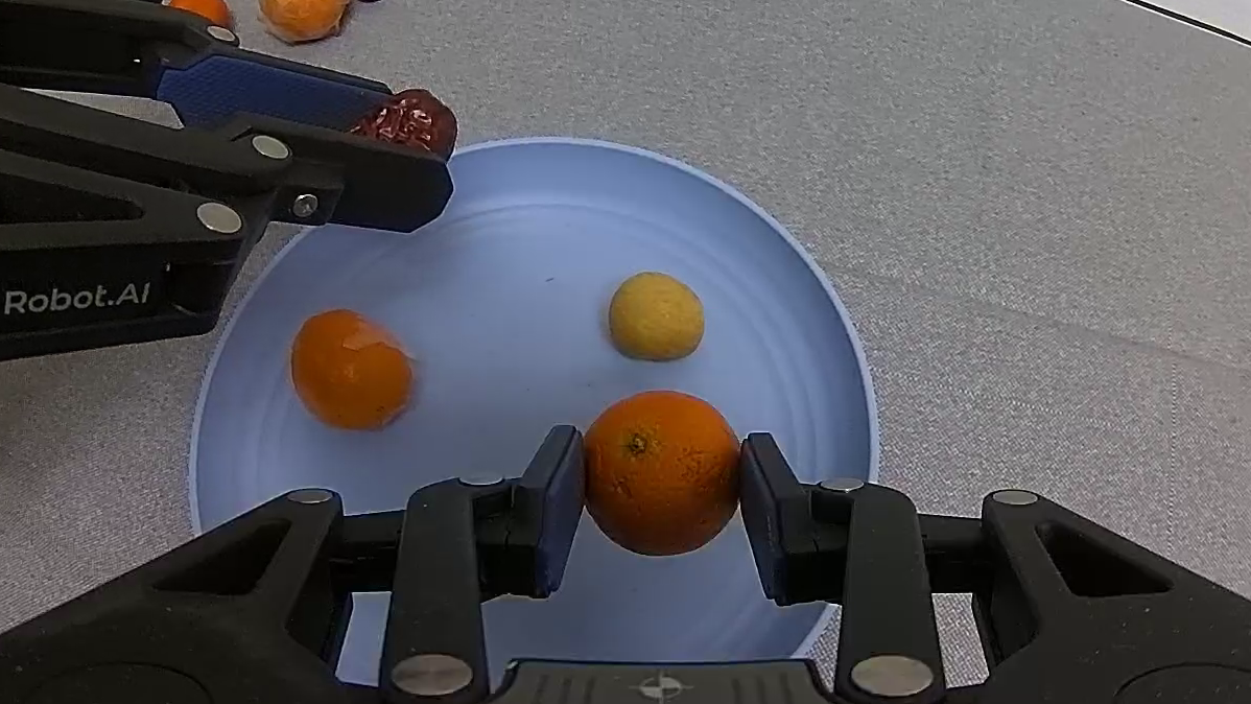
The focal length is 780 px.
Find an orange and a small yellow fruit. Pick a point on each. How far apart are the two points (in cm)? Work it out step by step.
Orange: at (661, 459), depth ≈ 14.6 cm
Small yellow fruit: at (656, 317), depth ≈ 22.9 cm
Gap across the image ≈ 2.2 cm
Depth gap = 22.9 - 14.6 = 8.3 cm
Straight-line distance = sqrt(gap across the image^2 + depth gap^2) = sqrt(2.2^2 + 8.3^2) = 8.6 cm
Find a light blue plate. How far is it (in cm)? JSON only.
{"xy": [499, 294], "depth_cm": 25.4}
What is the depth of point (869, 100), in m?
0.30
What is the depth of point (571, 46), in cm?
32.8
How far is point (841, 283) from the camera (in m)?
0.26
